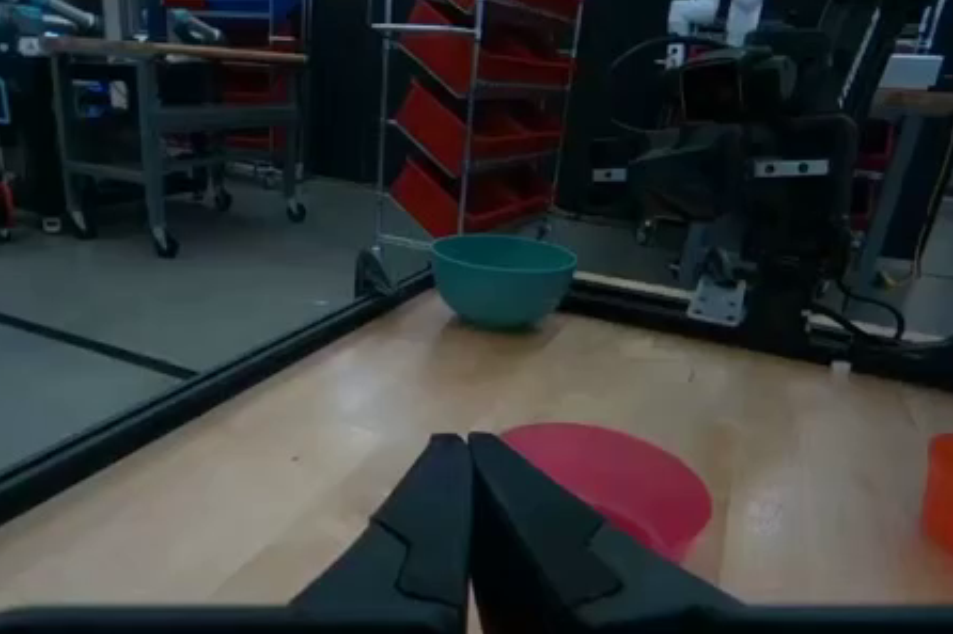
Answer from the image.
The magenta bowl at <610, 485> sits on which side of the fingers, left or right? Right
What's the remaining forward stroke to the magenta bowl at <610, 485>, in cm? About 25.8 cm
